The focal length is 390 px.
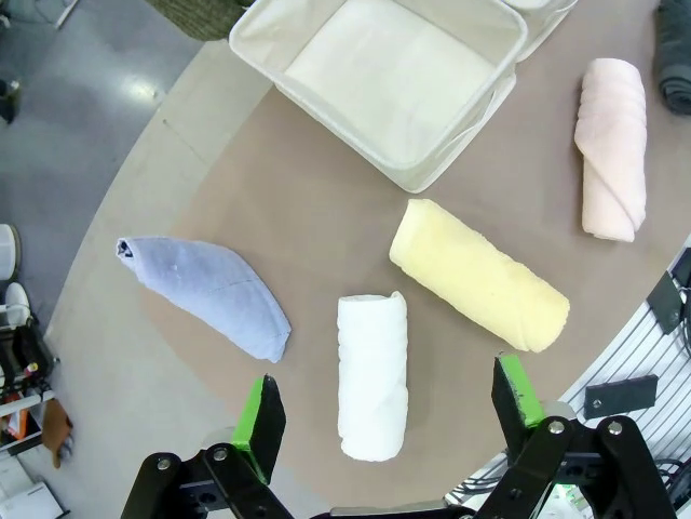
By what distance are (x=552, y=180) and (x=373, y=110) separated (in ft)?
0.822

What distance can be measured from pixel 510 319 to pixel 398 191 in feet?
0.694

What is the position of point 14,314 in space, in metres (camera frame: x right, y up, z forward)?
(-2.234, -0.339, 1.971)

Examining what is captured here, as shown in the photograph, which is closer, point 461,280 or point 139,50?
point 461,280

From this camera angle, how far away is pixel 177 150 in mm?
1606

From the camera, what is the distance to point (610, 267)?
425 millimetres

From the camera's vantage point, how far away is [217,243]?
1.879ft

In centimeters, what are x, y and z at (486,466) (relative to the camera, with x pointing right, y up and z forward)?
(25.1, -35.4, 59.1)

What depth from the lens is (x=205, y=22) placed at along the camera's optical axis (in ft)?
1.759

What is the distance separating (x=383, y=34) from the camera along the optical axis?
0.479 m

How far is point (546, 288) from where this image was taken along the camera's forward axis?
0.400 metres

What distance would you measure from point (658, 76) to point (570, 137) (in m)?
0.195

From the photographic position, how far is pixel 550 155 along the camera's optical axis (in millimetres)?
438

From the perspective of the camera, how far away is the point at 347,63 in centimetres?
49.6

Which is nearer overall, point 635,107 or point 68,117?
point 635,107

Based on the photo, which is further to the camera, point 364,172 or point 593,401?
point 593,401

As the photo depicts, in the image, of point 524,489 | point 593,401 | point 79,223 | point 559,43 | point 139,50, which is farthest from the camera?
point 79,223

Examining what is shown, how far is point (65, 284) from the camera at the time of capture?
6.208 ft

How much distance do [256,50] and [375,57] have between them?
16.2 centimetres

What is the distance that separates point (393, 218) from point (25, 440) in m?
3.061

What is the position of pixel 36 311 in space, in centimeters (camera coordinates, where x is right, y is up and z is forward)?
(-203.9, -31.7, 201.9)

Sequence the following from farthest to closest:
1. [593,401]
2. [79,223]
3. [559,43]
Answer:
[79,223], [593,401], [559,43]

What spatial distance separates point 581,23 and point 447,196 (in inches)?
13.25
